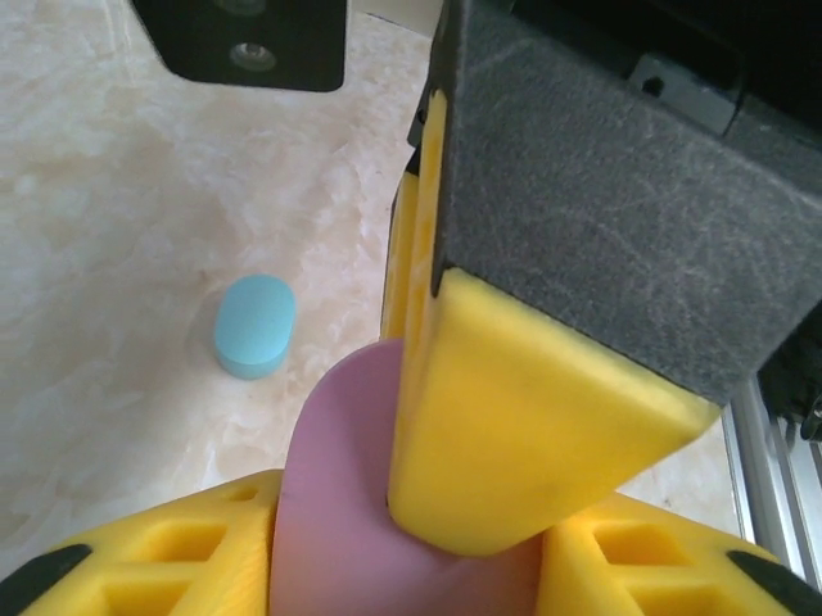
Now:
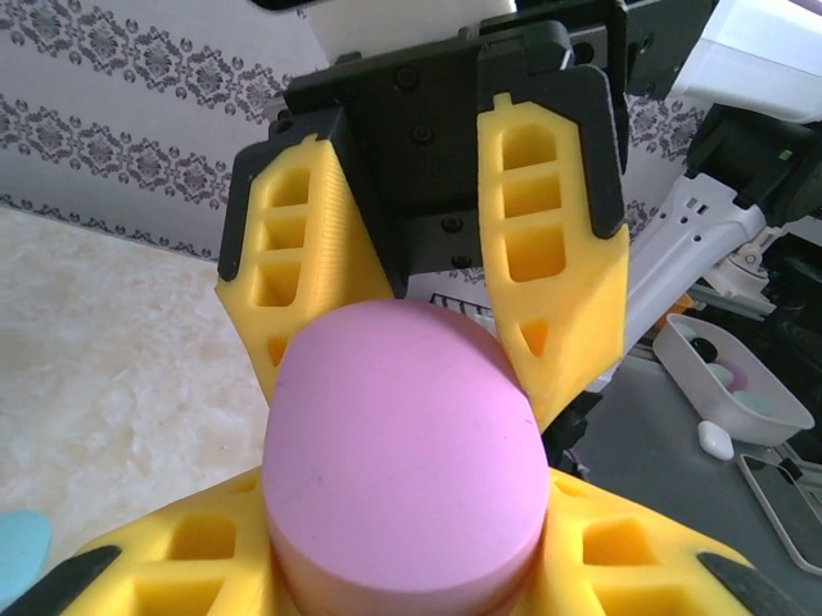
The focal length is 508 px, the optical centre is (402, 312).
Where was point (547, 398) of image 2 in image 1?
moved
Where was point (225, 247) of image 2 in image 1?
moved
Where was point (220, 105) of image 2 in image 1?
out of view
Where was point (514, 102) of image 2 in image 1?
moved
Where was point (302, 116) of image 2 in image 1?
moved
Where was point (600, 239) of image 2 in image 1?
moved
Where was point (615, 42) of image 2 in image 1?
moved
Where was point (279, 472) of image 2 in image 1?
moved
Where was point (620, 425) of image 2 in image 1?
out of view
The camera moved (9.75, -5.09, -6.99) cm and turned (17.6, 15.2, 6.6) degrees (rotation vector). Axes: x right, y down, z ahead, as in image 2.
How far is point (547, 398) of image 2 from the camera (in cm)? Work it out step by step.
Same point in image 1: it moved, so can't triangulate
Depth ~ 8.7 cm
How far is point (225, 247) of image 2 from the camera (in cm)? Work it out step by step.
Same point in image 1: it moved, so can't triangulate
Depth ~ 11.4 cm
